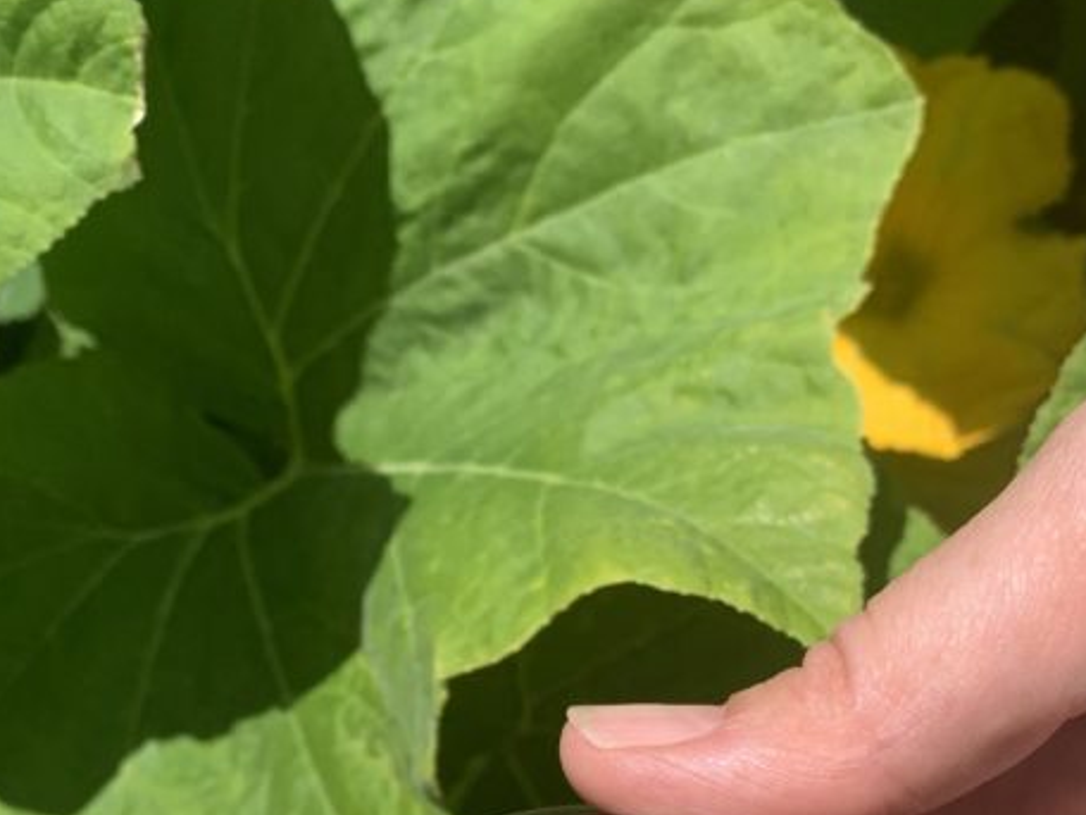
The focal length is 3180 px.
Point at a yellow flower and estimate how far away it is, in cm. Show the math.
Location: (970, 265)
Endpoints: (930, 451), (1008, 70)
Size in the image = sqrt((1008 - 930)^2 + (451 - 70)^2) = 389 px
Actual size: about 6.9 cm
Depth = focal length * actual size / size in the image = 3180 * 6.9 / 389 = 56.4 cm
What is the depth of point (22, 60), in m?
0.418
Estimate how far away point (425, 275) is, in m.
0.479
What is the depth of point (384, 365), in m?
0.487
